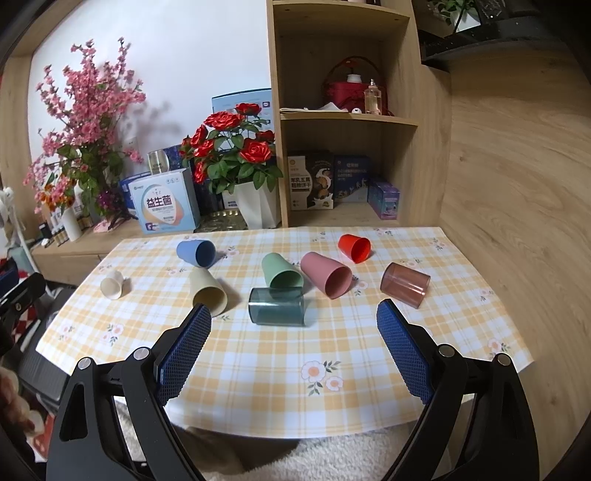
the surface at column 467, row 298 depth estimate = 39.7 centimetres
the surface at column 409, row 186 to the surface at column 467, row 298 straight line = 40.9 centimetres
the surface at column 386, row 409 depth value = 24.1 centimetres
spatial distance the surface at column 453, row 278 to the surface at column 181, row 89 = 124.5 centimetres
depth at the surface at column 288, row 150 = 89.6 centimetres
